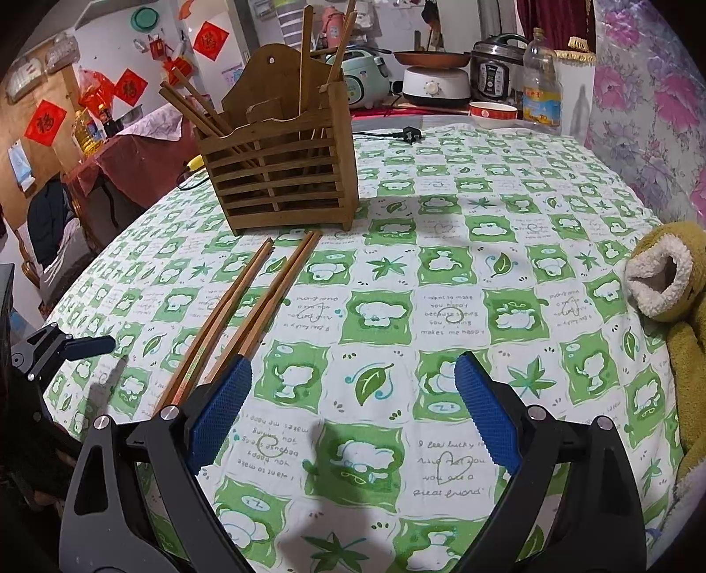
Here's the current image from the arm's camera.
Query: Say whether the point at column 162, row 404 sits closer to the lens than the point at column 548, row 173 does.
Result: Yes
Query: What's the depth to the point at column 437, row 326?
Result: Somewhere near 16.1 cm.
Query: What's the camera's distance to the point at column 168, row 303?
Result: Maybe 21.9 cm.
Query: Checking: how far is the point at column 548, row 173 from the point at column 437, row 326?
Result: They're about 32.4 cm apart.
